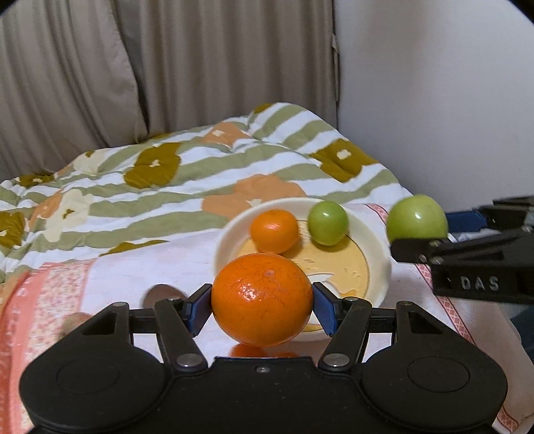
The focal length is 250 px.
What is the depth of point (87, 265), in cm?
30.9
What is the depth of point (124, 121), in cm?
93.4
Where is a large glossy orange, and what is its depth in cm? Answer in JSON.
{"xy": [262, 295], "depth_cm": 11.8}
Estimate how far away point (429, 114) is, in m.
0.637
